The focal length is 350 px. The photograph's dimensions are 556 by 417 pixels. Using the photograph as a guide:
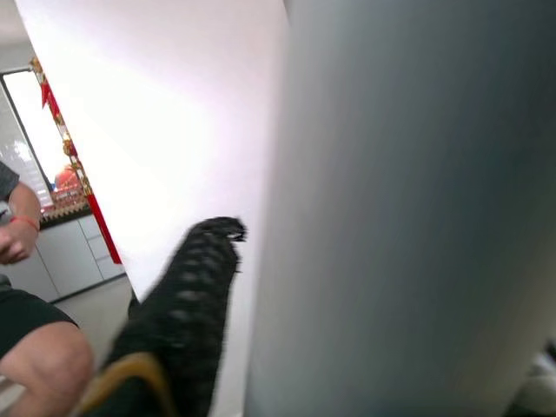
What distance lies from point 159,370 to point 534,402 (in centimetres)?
7.3

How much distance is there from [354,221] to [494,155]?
0.96 inches

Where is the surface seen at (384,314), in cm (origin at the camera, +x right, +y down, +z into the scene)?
(1.9, 2.0, 6.4)

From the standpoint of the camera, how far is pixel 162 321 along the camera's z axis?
70mm

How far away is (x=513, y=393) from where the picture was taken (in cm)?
6.4

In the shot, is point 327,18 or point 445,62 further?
point 327,18

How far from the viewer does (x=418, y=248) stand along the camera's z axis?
60 millimetres

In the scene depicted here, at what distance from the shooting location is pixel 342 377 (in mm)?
70

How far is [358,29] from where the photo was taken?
0.072 m

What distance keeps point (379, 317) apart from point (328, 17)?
0.207ft

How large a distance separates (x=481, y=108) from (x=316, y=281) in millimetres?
42

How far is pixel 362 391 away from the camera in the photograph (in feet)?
0.224

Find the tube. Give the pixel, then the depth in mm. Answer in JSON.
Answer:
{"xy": [407, 216], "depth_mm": 60}

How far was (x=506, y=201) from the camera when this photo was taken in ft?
0.172

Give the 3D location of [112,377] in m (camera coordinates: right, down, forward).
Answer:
(-0.030, 0.031, 0.063)

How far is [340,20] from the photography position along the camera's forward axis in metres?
0.074
